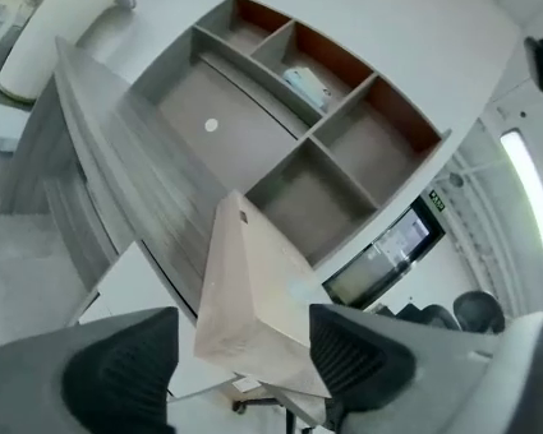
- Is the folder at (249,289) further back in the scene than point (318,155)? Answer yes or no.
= No.
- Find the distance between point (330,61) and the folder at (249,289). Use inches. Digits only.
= 28.0
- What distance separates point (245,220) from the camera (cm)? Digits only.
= 25.2
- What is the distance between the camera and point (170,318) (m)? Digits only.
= 0.076
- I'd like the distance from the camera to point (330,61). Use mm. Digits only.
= 520
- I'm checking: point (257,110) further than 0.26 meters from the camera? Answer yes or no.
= Yes.
